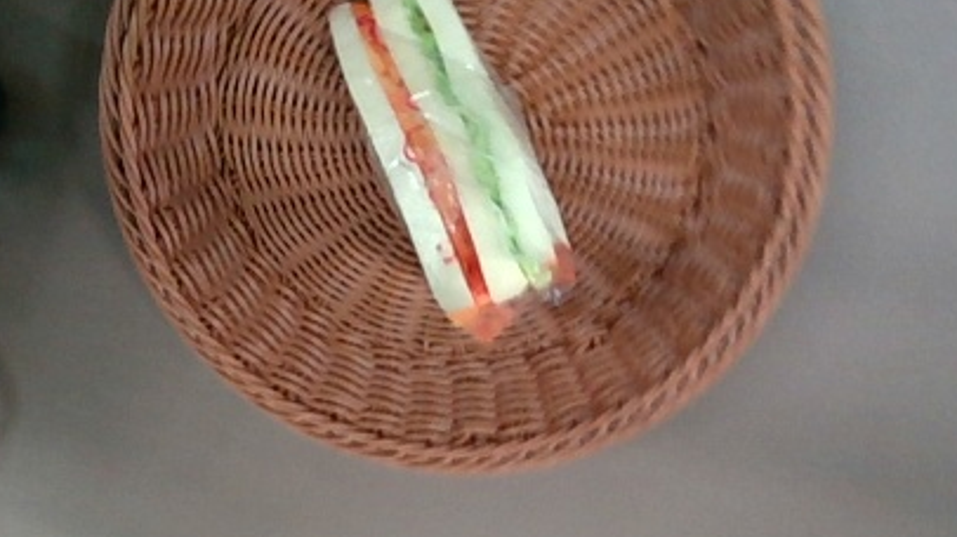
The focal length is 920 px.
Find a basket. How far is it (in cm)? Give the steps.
Pixel: (658, 27)
Opposite edges: (100, 107), (830, 107)
Apparent size = 830 − 100 = 730 px
Real size ≈ 29.6 cm
Distance from the camera = focal length × real size / apparent size = 920 × 29.6 / 730 = 37.3 cm
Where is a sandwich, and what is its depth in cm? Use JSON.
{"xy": [456, 151], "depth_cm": 34.0}
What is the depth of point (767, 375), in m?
0.460
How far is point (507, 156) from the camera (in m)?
0.339
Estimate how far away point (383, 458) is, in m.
0.432
